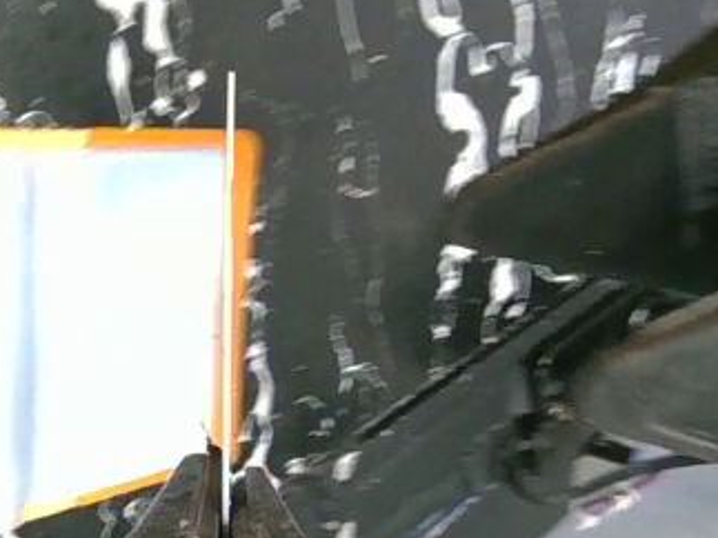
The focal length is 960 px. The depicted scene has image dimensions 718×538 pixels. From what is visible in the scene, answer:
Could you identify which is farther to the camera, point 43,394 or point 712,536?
point 712,536

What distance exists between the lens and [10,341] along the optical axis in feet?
0.740

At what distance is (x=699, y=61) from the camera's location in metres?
0.223

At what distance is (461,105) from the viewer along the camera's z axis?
1.226 feet

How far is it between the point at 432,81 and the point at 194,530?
0.272m

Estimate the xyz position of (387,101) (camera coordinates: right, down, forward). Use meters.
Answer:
(0.009, -0.057, 0.339)

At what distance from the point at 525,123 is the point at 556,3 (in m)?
0.049

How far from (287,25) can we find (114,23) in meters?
0.064

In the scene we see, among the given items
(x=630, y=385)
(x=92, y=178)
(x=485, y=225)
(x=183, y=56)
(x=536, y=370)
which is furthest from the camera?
(x=536, y=370)

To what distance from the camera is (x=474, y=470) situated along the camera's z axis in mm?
442

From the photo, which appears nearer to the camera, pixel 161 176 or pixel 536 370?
pixel 161 176

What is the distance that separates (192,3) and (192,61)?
1.5cm

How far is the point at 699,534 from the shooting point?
2.391 feet

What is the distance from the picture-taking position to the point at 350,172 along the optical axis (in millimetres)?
331

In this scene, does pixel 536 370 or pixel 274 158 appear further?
pixel 536 370

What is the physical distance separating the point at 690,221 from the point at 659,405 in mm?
85

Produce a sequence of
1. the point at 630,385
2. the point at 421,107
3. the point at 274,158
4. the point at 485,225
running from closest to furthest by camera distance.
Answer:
the point at 630,385, the point at 485,225, the point at 274,158, the point at 421,107

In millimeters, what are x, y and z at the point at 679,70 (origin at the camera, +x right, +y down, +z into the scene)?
(69, -43, 223)

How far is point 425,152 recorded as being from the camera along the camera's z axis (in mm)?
361

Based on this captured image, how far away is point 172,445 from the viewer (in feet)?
0.910

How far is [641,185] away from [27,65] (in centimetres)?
14.5

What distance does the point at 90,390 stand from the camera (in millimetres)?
250

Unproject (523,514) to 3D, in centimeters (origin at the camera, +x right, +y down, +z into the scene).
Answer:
(8.2, 12.5, 49.2)
